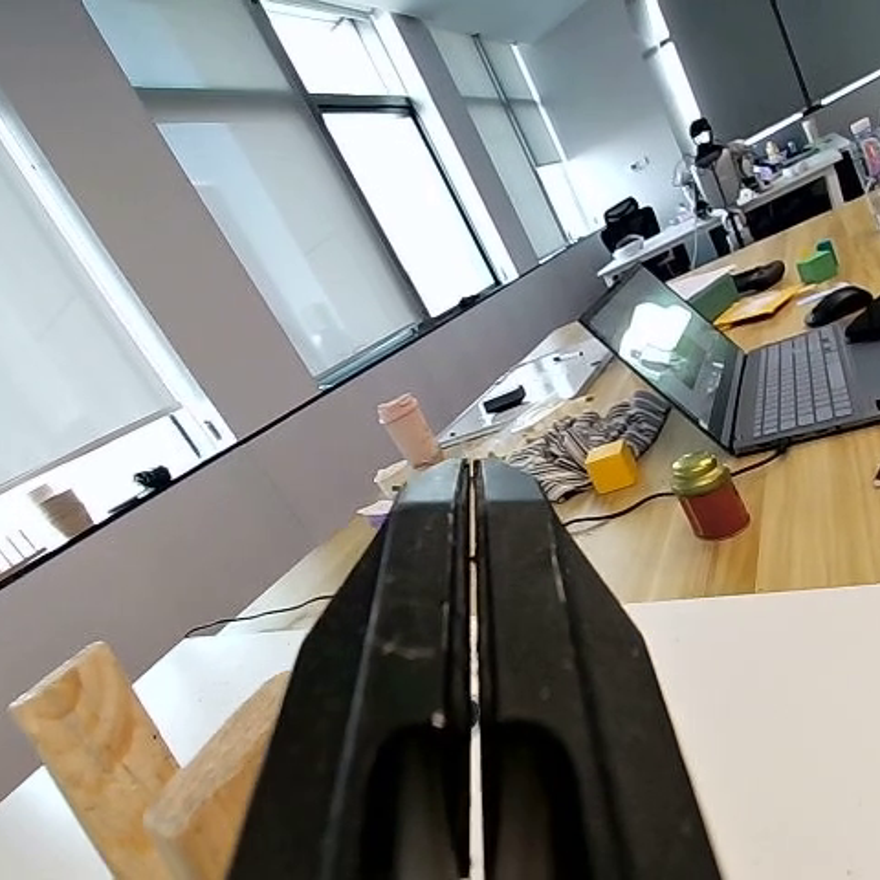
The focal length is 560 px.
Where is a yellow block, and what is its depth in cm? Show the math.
Pixel: (611, 468)
Endpoints: (589, 475), (636, 459)
Span in pixels = sqrt((636 - 589)**2 + (475 - 459)**2) = 50 px
Real span ~ 6.4 cm
Distance = focal length * real span / span in pixels = 560 * 6.4 / 50 = 71.7 cm
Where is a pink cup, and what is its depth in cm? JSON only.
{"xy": [409, 428], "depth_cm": 117.0}
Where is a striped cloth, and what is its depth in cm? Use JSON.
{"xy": [561, 450], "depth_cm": 85.0}
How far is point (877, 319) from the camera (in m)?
0.72
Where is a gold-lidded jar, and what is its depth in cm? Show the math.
Pixel: (708, 497)
Endpoints: (689, 454), (727, 538)
Span in pixels = sqrt((727 - 689)**2 + (538 - 454)**2) = 92 px
Real span ~ 8.6 cm
Distance = focal length * real span / span in pixels = 560 * 8.6 / 92 = 52.3 cm
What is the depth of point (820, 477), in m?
0.54
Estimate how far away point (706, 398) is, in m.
0.72
